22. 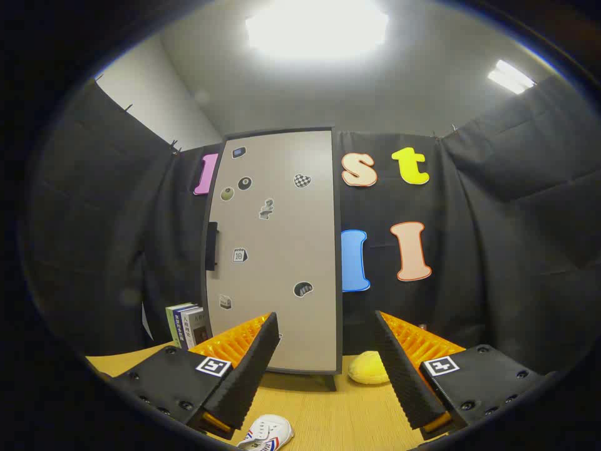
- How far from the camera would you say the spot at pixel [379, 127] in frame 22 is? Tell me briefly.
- Maybe 84.0 inches.
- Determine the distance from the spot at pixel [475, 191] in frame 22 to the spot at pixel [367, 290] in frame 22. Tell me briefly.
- Around 31.0 inches, point to point.
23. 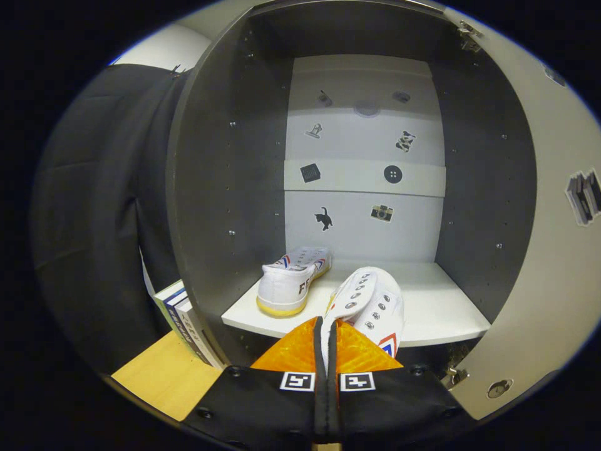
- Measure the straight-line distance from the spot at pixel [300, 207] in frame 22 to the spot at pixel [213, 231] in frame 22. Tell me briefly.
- Just about 9.8 inches.
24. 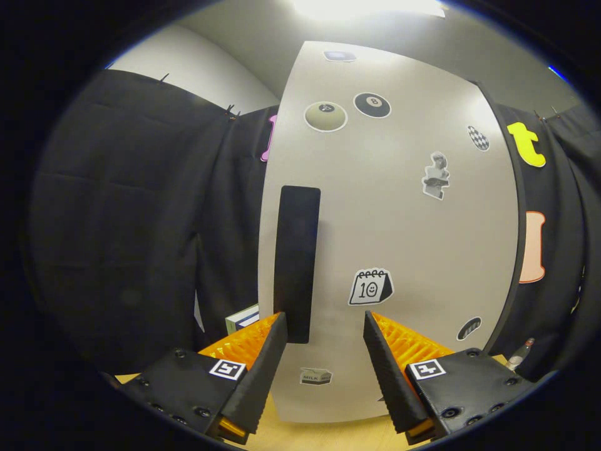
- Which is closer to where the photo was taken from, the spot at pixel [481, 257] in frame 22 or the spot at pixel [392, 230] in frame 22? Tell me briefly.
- Looks like the spot at pixel [481, 257] in frame 22.
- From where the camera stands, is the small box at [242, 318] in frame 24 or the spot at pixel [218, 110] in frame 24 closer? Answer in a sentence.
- It's the small box at [242, 318] in frame 24.
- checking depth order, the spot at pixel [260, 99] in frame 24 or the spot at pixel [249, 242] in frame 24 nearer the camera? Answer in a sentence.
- It's the spot at pixel [249, 242] in frame 24.
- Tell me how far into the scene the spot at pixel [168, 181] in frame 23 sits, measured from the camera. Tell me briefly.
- 6.4 inches from the camera.
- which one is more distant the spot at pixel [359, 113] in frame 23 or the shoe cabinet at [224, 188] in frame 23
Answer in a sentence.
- The spot at pixel [359, 113] in frame 23 is further.
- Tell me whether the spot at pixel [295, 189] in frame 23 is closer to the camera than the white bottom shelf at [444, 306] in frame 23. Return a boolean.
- false
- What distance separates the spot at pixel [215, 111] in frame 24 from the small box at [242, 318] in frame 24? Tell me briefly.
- Roughly 46.9 inches.
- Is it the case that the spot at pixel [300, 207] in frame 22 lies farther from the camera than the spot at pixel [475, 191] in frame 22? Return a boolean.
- false
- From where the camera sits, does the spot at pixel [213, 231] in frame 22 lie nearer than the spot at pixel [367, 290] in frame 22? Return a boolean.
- true
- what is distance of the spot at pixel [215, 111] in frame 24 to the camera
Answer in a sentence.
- The spot at pixel [215, 111] in frame 24 sits about 37.4 inches away.
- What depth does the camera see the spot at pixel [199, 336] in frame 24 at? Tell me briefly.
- Roughly 29.4 inches.
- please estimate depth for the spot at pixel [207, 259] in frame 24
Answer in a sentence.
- It's about 32.3 inches away.
